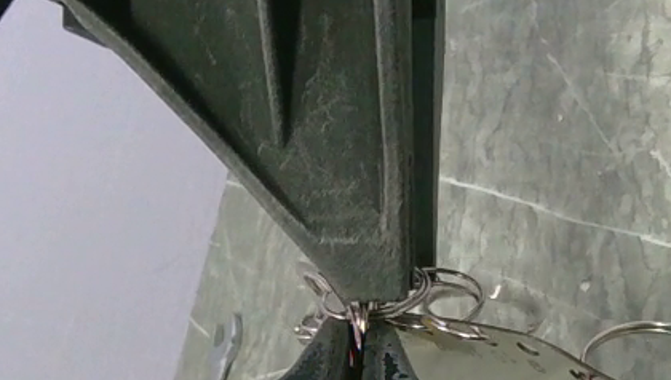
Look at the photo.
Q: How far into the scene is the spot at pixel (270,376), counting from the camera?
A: 52.0cm, roughly.
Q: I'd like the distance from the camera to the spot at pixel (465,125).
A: About 42.9cm from the camera.
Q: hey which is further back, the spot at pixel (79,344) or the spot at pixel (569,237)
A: The spot at pixel (79,344) is further away.
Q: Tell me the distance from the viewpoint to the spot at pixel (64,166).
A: Maybe 67.1cm.
